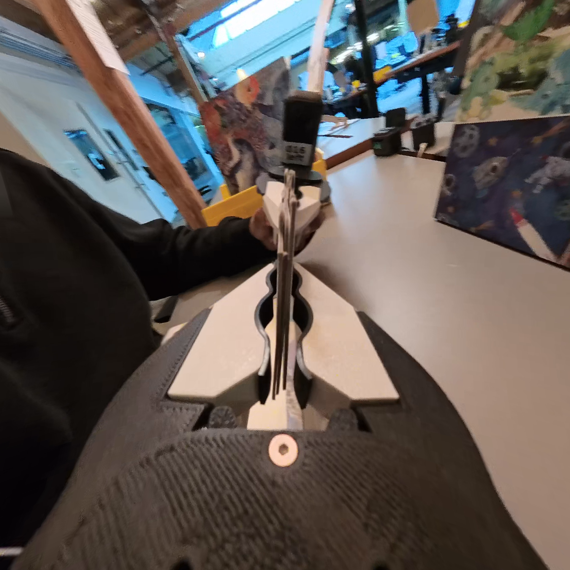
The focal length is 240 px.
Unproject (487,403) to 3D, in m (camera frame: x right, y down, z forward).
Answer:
(0.132, 0.077, 0.156)

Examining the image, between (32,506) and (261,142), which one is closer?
(32,506)

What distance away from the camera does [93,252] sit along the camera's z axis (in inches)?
12.24

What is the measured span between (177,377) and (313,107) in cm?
30.8

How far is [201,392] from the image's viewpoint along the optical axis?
65mm

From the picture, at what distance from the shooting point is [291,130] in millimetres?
291

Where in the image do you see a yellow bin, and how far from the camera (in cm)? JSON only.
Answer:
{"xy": [234, 205], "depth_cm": 51.4}

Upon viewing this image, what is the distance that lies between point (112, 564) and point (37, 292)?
0.306m

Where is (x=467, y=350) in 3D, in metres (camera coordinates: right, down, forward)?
(0.142, 0.051, 0.185)

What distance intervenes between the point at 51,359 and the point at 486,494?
32.9cm

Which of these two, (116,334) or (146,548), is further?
(116,334)

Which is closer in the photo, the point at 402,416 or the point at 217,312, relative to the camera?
the point at 402,416

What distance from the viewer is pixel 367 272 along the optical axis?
30.4cm

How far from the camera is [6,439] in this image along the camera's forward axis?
0.187 meters

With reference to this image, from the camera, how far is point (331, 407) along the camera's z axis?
69mm

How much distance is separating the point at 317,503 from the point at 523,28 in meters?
0.353

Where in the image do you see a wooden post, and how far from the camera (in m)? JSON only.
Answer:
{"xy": [123, 101], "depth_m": 1.500}

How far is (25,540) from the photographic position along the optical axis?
0.192 meters

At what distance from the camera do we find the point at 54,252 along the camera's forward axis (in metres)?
0.270
